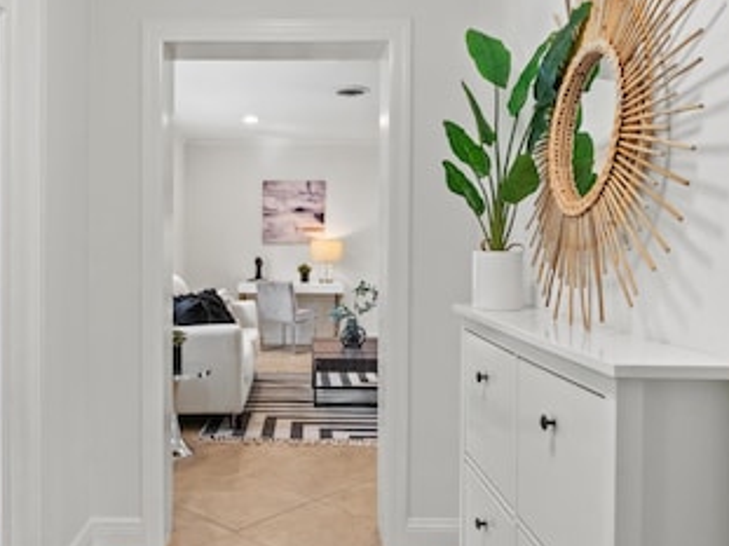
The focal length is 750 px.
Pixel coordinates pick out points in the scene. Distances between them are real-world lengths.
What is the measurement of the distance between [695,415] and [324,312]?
7.16 m

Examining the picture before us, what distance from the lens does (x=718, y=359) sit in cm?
131

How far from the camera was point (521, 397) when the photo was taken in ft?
5.56

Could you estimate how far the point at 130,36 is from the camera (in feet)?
9.05

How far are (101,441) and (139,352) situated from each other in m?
0.37

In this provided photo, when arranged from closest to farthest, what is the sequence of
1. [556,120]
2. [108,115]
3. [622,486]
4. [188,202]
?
[622,486] < [556,120] < [108,115] < [188,202]

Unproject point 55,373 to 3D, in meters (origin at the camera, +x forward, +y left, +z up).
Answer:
(2.34, 1.01, -0.33)

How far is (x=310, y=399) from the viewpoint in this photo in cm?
564

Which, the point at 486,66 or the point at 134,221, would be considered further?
the point at 134,221

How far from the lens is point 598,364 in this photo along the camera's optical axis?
126cm

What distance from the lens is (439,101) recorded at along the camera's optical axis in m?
2.89

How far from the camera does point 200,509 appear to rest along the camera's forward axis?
10.7 ft

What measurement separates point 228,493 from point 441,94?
205 cm

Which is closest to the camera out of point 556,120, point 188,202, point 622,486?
point 622,486

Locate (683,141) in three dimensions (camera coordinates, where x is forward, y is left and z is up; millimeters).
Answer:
(1469, -587, 248)

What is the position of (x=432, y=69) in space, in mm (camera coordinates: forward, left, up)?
(2890, -250, 786)

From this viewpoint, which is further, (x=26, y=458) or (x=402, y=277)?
(x=402, y=277)

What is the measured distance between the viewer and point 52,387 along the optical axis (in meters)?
2.32

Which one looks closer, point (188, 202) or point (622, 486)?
point (622, 486)

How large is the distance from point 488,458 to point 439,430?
1004mm

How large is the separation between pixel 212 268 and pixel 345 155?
204 cm

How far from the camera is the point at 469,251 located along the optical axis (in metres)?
2.93

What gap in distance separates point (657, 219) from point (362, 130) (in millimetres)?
6547
